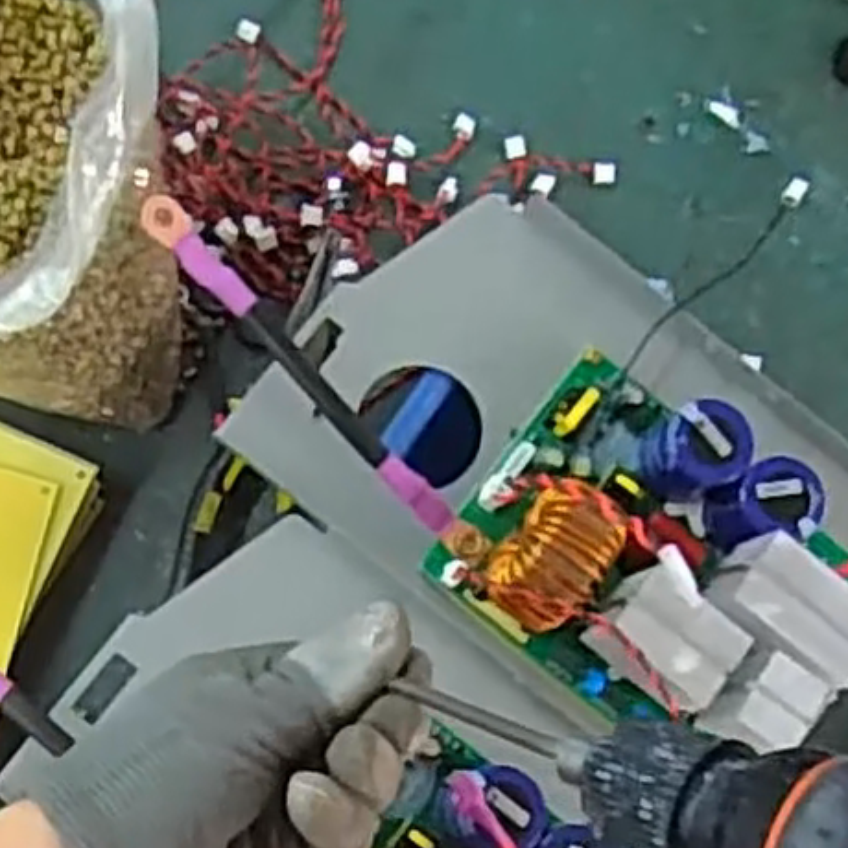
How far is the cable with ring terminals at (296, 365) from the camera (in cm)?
52.2
